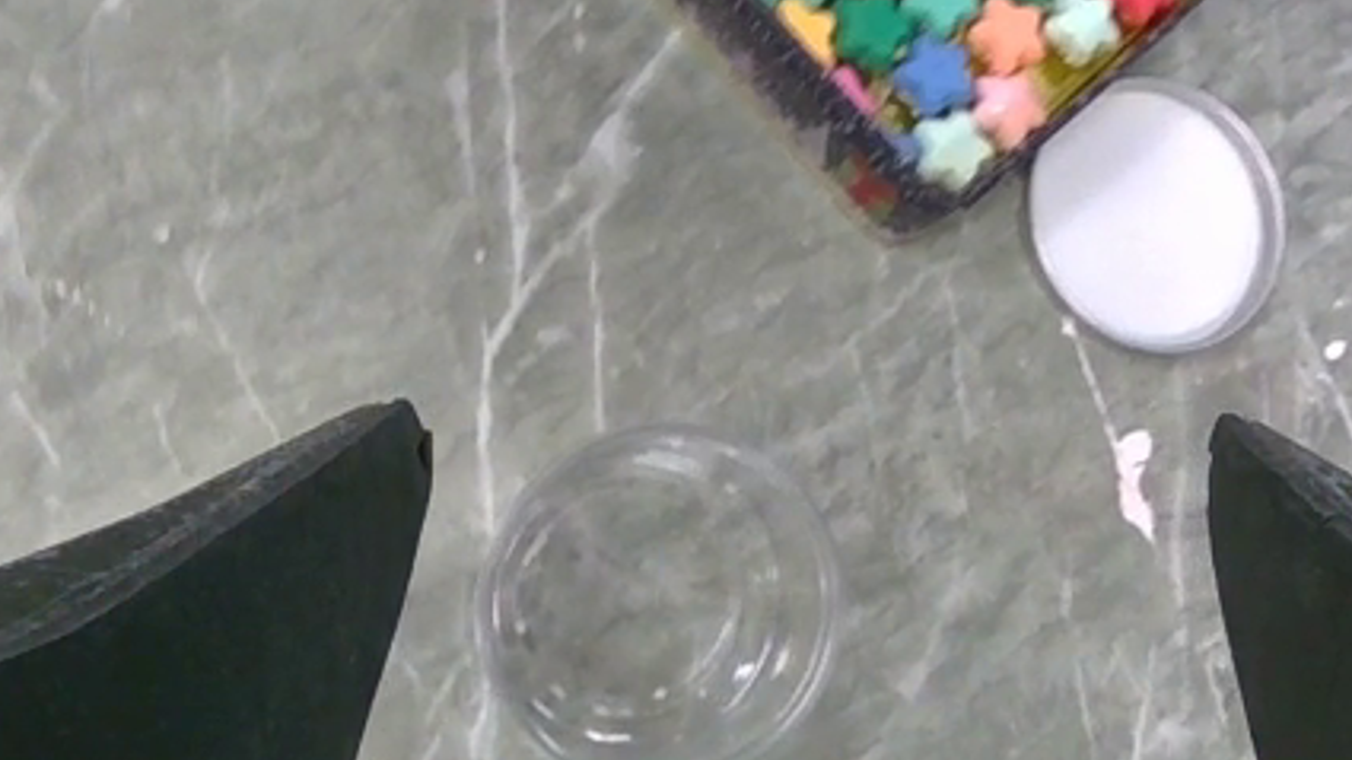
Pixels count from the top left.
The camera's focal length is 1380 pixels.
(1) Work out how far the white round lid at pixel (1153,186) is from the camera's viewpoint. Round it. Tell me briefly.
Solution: The white round lid at pixel (1153,186) sits 0.43 metres from the camera.
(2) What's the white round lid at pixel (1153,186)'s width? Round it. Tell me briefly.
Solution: The width across the white round lid at pixel (1153,186) works out to 0.08 metres.
